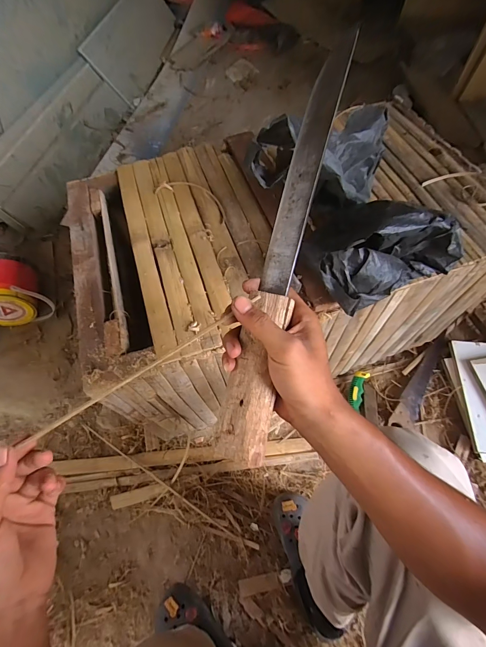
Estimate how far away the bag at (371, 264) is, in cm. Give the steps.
Endpoints: (316, 276), (451, 216)
Physical size ≈ 20.9 cm
Size in pixels = √((451 − 316)² + (276 − 216)²) = 148 px
Focal length ≈ 320 px
Distance = focal length × physical size / size in pixels = 320 × 20.9 / 148 = 45.2 cm
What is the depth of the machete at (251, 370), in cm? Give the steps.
Endpoints: (335, 45), (240, 466)
Physical size ≈ 38.9 cm
Size in pixels = √((335 − 240)² + (466 − 45)²) = 432 px
Distance = focal length × physical size / size in pixels = 320 × 38.9 / 432 = 28.8 cm
